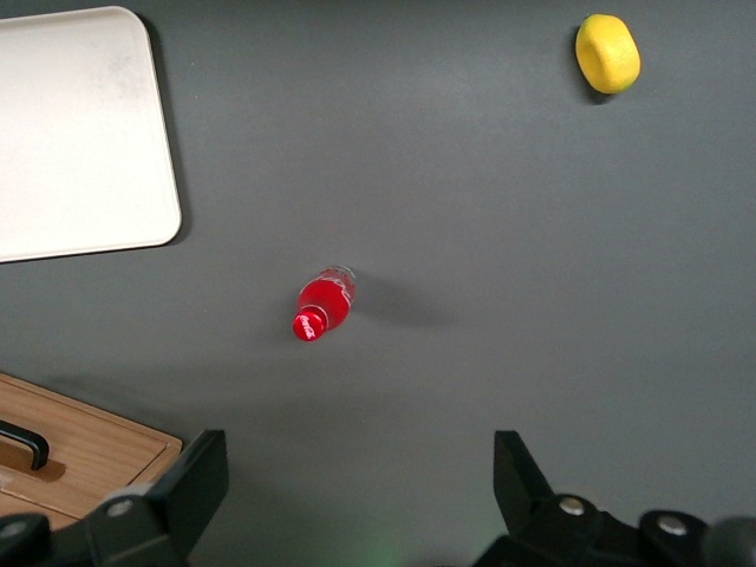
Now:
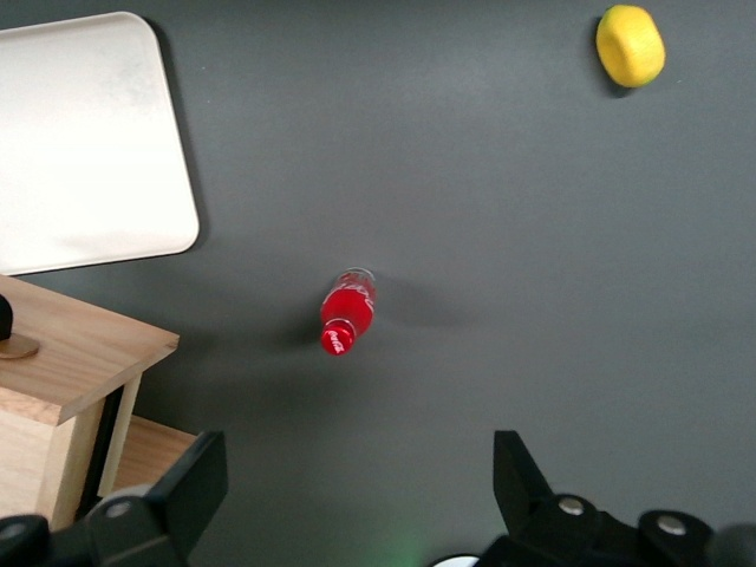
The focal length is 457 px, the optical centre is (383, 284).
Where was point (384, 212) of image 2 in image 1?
[366, 209]
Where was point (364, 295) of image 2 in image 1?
[341, 287]
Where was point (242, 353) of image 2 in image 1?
[220, 349]
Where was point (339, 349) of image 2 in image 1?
[310, 334]
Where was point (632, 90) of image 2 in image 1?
[610, 96]
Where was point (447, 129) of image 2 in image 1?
[429, 129]
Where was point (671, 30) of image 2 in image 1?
[647, 41]
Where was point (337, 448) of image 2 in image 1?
[313, 450]
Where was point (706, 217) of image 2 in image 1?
[684, 223]
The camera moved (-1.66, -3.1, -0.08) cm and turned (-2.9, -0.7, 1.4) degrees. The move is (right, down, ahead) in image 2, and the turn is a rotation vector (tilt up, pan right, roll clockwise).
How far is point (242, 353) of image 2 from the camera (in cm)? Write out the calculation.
Same point in image 1: (220, 349)
Lens distortion: small
Without the rotation = (220, 349) rotated by (2.9, 0.7, -1.4) degrees = (229, 329)
Shift in y = 329 - 353 = -24 px
Pixels from centre = 329 - 284 = 45 px
Depth = (focal length × move down - pixels from centre × move ahead) / shift = (457 × (-3.1) - 45 × (-0.08)) / (-24) = (-1416.7 - (-3.6)) / (-24) = -1413.1 / (-24) = 58.9 cm
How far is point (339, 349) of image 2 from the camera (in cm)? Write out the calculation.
Same point in image 1: (310, 334)
Lens distortion: small
Without the rotation = (310, 334) rotated by (2.9, 0.7, -1.4) degrees = (317, 312)
Shift in y = 312 - 349 = -37 px
Pixels from centre = 312 - 284 = 28 px
Depth = (focal length × move down - pixels from centre × move ahead) / shift = (457 × (-3.1) - 28 × (-0.08)) / (-37) = (-1416.7 - (-2.24)) / (-37) = -1414.46 / (-37) = 38.2 cm
